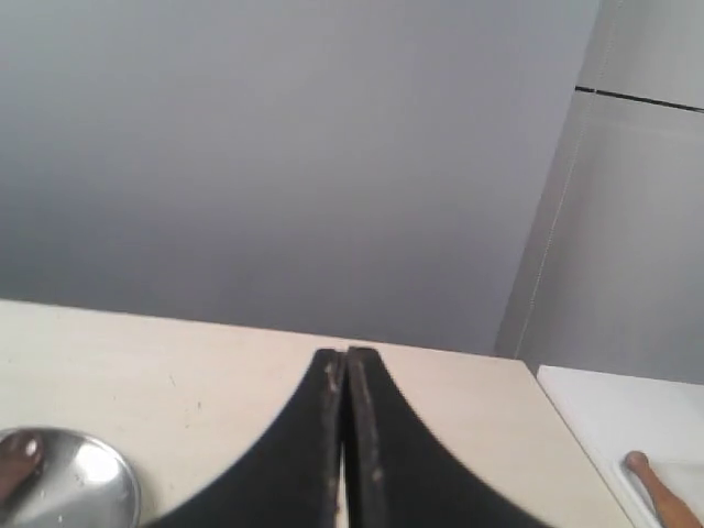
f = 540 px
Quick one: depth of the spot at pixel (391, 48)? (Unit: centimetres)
It's about 88.6 centimetres away.
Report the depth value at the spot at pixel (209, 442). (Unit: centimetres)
54.4 centimetres, roughly.
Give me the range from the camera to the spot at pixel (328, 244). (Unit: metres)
The depth is 1.007 metres.
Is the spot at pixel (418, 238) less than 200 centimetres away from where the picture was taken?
Yes.
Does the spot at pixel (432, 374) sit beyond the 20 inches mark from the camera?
Yes.
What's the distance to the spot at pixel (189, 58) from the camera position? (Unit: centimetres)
Somewhere near 86.9 centimetres.
